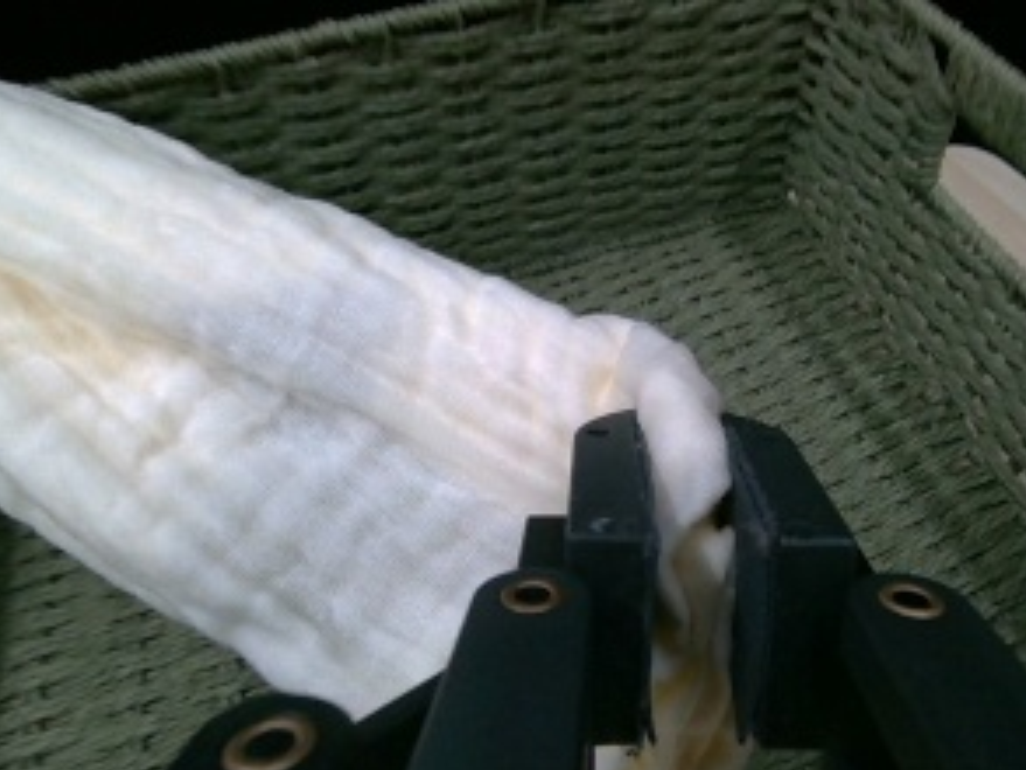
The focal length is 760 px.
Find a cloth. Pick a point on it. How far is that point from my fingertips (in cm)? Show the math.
Where the fingertips would meet: pixel (661, 464), depth ≈ 11.2 cm
Cloth: pixel (264, 404), depth ≈ 9.6 cm
Forward = object depth - fingertip depth = 9.6 - 11.2 = -1.6 cm
Right of the fingertips ≈ -5.2 cm
Down from the fingertips ≈ -0.8 cm
Straight-line distance = √(forward² + right² + down²) = √((-1.6)² + (-5.2)² + (-0.8)²) = 5.5 cm
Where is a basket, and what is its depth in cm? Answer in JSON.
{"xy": [667, 159], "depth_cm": 32.3}
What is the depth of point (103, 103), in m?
0.234
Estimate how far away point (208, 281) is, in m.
0.092
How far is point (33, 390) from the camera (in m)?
0.094
